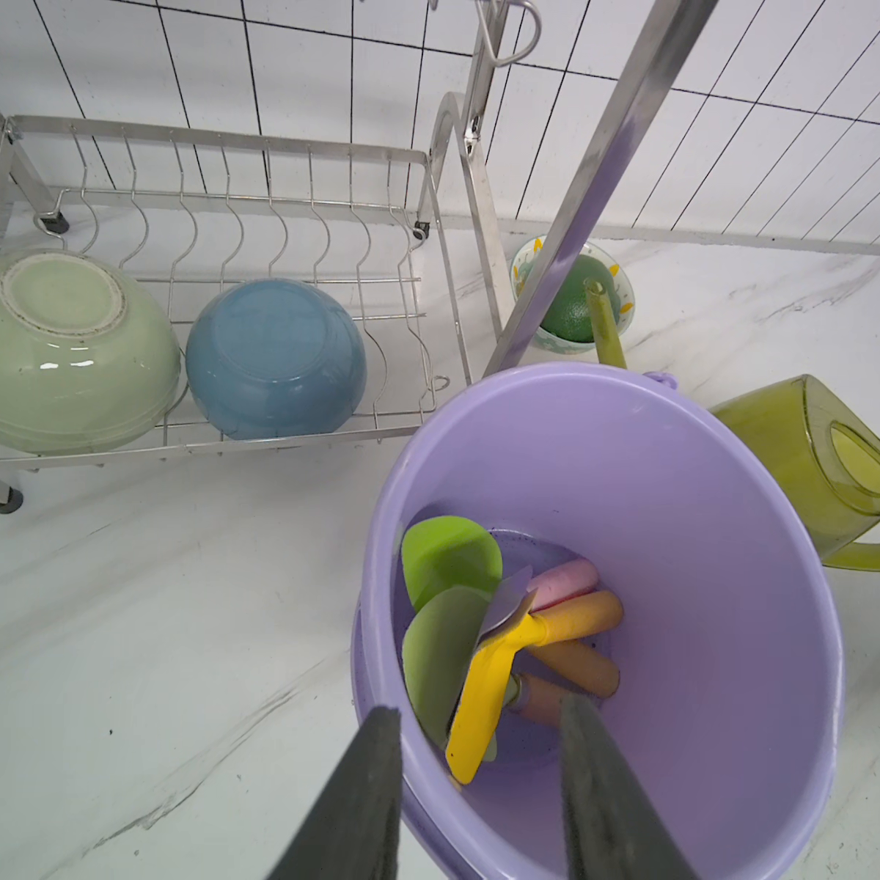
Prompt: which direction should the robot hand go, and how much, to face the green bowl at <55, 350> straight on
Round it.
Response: 20 centimetres to the left and 2 centimetres up, then it's aligned.

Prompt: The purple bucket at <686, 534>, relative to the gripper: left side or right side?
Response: Right, that's it.

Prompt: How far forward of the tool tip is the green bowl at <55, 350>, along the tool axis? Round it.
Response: Still 17 centimetres.

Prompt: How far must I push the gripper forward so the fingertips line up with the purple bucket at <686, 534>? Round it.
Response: 11 centimetres forward.

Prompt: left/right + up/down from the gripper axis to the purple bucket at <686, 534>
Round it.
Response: The alignment correction needed for the purple bucket at <686, 534> in the tool frame is 10 centimetres to the right and 4 centimetres down.

